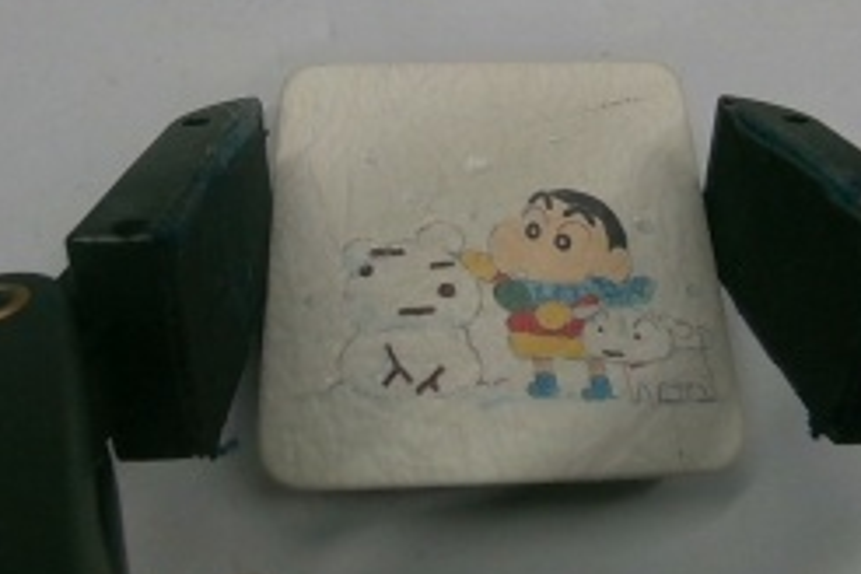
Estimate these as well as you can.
Tell me if the cartoon card would slide into a 90 millimetres opening without touching the sides. (Y/N)
Answer: Y
Say the depth of the cartoon card. (in millimeters) A rough figure will do. Number only.
Answer: 86
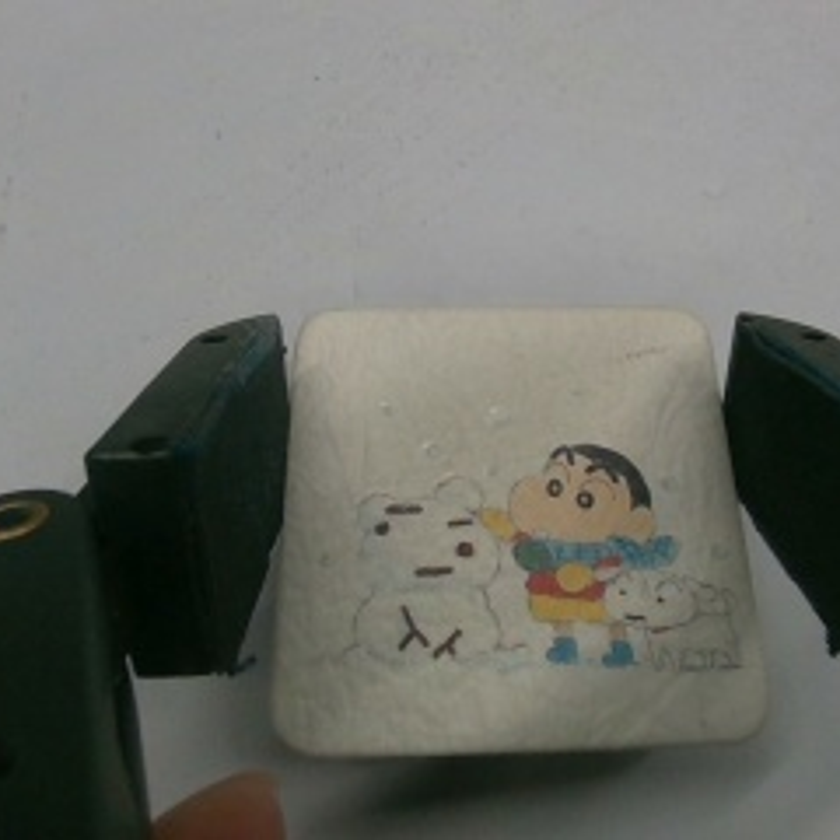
Tell me if the small white card would slide into a 120 millimetres opening without touching the sides. (Y/N)
Answer: Y
Say the depth of the small white card. (in millimeters) A rough figure will do. Number only.
Answer: 85
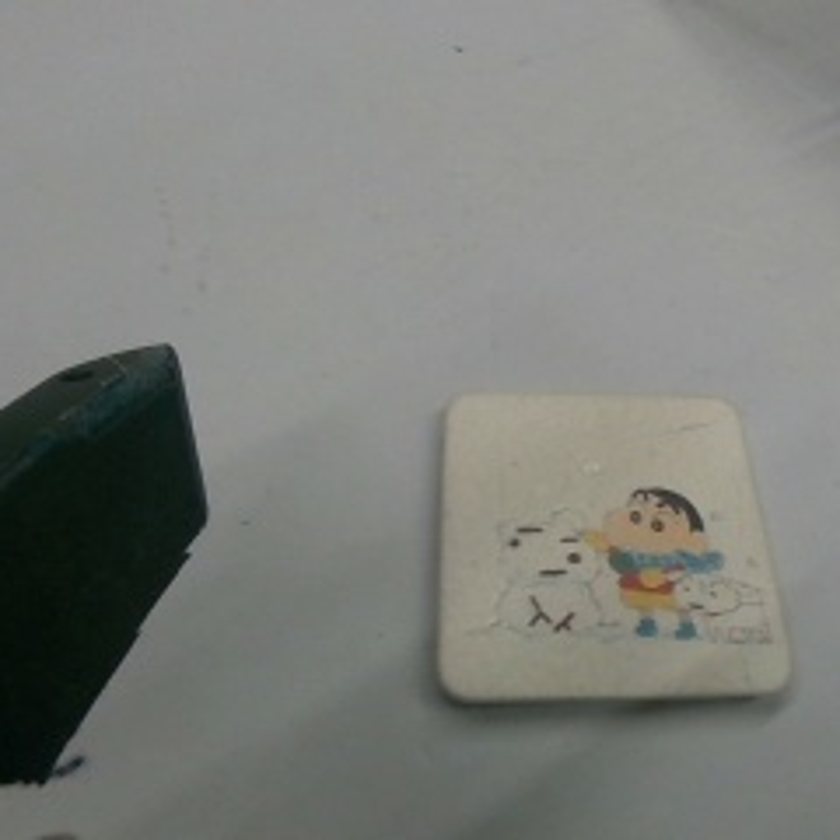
Say the depth of the cartoon card. (in millimeters) A rough figure will do. Number only.
Answer: 134
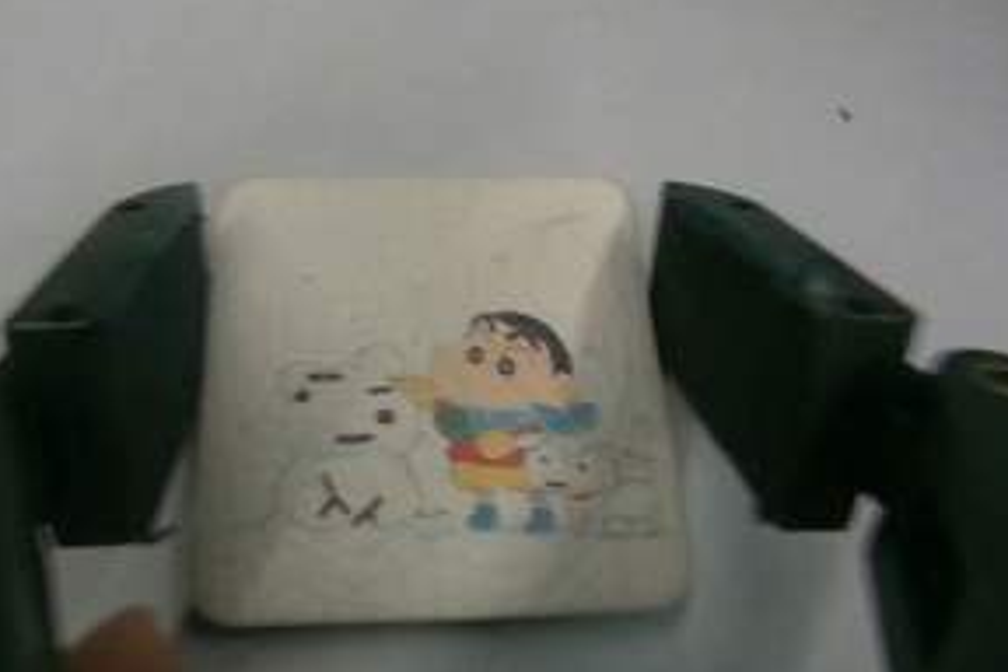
Say the depth of the small white card. (in millimeters) A rough figure will do. Number only.
Answer: 90
